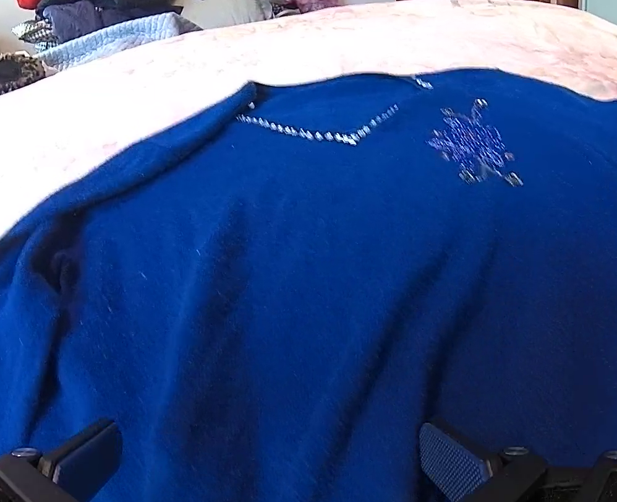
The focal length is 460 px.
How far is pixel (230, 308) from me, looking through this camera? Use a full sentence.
The depth of pixel (230, 308) is 216 millimeters.
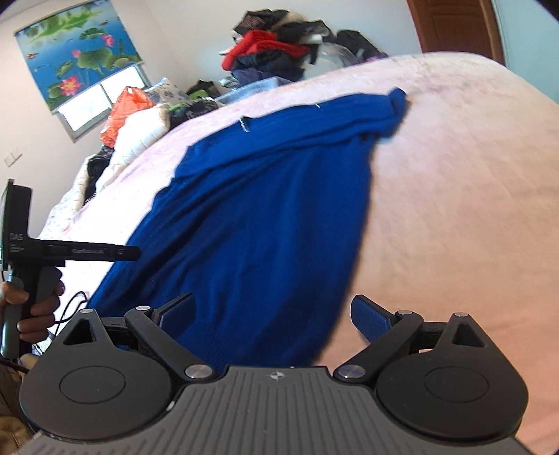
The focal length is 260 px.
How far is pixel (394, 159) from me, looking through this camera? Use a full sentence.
The depth of pixel (394, 159) is 262 millimeters.
